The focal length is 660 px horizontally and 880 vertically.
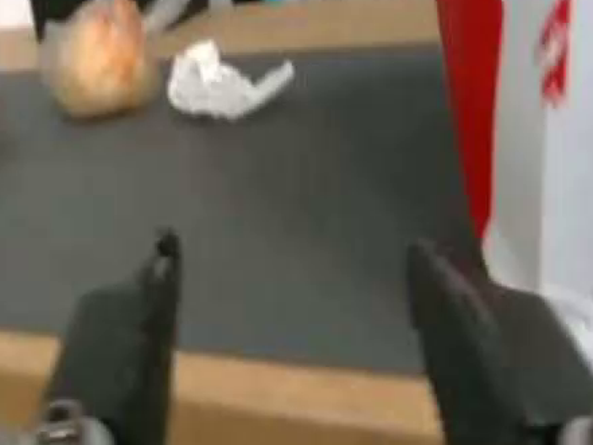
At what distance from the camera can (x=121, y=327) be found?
10.1 centimetres

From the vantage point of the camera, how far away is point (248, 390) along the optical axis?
222 mm

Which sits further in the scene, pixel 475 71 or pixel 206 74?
pixel 206 74

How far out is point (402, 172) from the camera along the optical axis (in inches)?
14.01

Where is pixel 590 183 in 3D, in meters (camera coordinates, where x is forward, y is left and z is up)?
(0.184, -0.079, 0.007)

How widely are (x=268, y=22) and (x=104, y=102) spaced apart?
1.021 ft

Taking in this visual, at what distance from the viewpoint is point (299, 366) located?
0.751 feet

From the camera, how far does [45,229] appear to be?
349mm

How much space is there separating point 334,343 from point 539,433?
0.157m

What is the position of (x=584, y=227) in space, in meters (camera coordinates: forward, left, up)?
(0.187, -0.079, -0.001)

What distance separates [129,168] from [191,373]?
0.201 metres

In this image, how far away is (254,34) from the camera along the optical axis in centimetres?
73.2

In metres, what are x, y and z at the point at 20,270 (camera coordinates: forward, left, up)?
(0.312, 0.135, -0.018)

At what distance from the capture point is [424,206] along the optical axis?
1.046ft

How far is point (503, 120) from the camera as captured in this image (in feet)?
0.670

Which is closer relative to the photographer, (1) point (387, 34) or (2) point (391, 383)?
(2) point (391, 383)

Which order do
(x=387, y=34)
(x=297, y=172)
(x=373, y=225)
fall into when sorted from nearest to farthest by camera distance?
(x=373, y=225), (x=297, y=172), (x=387, y=34)

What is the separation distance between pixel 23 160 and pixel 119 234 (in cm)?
16.0

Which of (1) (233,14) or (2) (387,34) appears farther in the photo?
(1) (233,14)

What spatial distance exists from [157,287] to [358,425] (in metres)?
0.110

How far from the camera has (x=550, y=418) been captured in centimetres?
8.4

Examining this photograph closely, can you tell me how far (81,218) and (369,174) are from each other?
0.159 metres

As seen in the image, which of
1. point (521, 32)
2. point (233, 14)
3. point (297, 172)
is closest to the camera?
point (521, 32)
